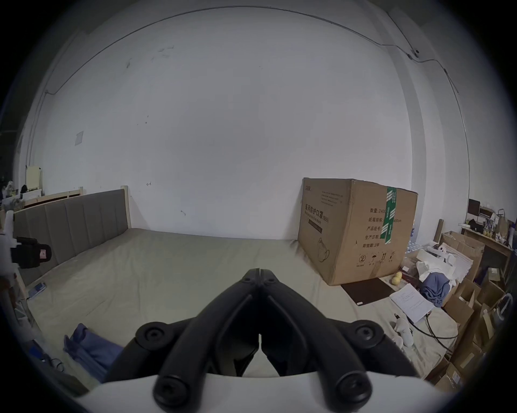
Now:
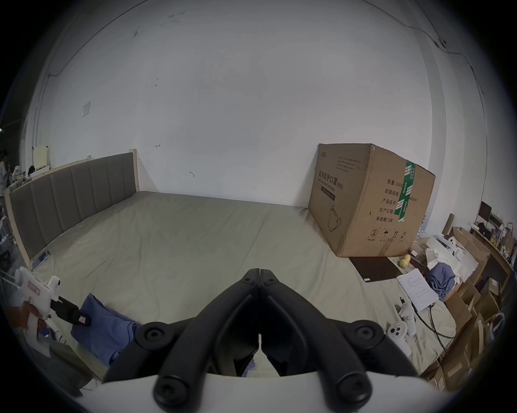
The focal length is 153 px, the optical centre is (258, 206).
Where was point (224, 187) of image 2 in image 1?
[215, 225]
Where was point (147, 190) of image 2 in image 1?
[139, 228]
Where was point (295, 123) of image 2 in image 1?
[280, 160]
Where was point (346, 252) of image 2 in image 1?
[337, 280]
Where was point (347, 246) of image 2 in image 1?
[338, 275]
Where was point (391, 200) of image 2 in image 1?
[376, 226]
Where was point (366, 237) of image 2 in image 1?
[354, 263]
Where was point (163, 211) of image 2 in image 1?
[157, 250]
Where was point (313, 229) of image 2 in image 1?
[304, 261]
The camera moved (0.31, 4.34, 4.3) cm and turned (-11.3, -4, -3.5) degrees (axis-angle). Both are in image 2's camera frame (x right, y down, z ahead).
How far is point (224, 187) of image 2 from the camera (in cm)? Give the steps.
Match in image 1: (215, 225)
Lens distortion: small
Without the rotation = (215, 225) rotated by (11.3, 4, 3.5) degrees = (226, 192)
Parallax in y = 192 - 187 = 5 px, too small to triangulate
Depth by eye ≈ 114.5 cm
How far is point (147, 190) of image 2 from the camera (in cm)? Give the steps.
Match in image 1: (139, 228)
Lens distortion: too large to triangulate
Depth by eye ≈ 115.8 cm
